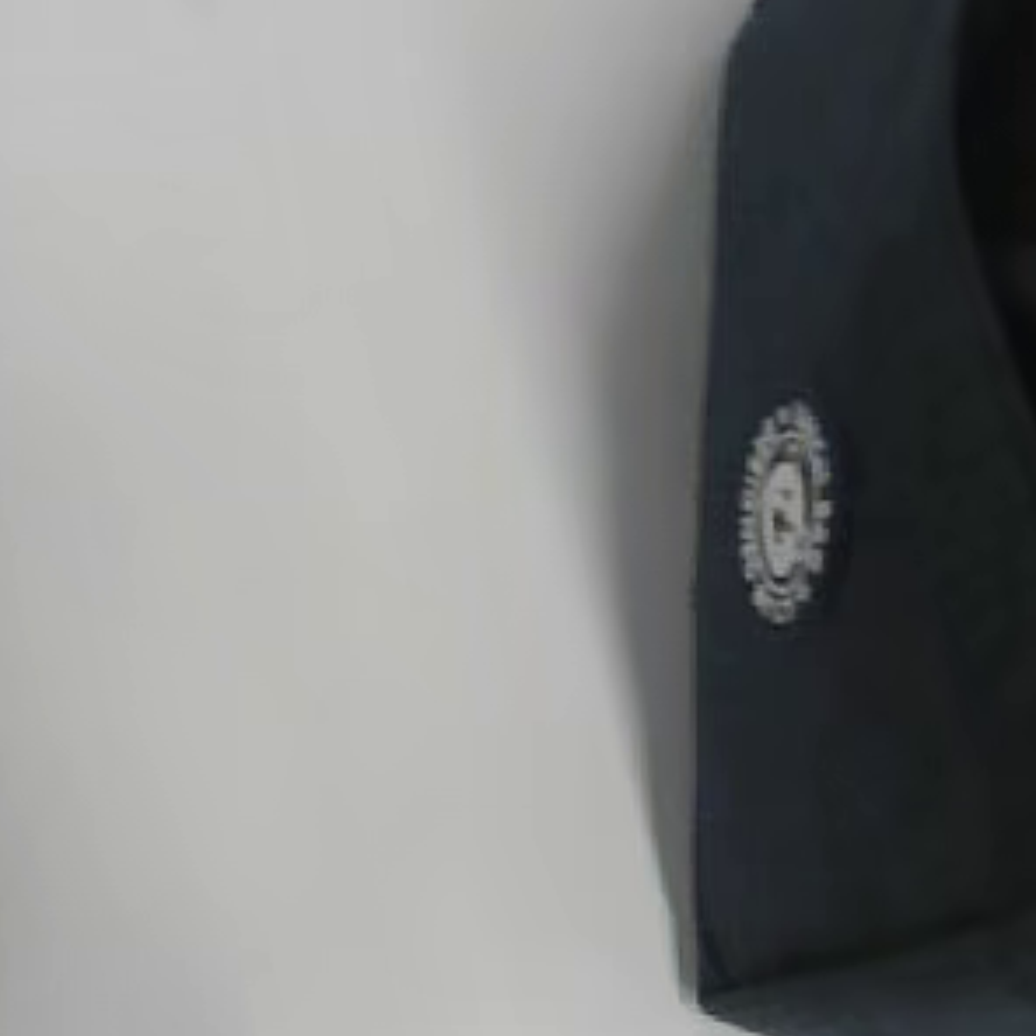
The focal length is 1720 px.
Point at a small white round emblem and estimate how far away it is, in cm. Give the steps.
Pixel: (792, 474)
Opposite edges: (787, 407), (787, 624)
Apparent size = 624 - 407 = 217 px
Physical size ≈ 3.4 cm
Distance = focal length · physical size / apparent size = 1720 · 3.4 / 217 = 26.9 cm
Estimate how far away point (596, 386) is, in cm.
33.3
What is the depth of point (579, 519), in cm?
32.1
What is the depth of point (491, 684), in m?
0.305
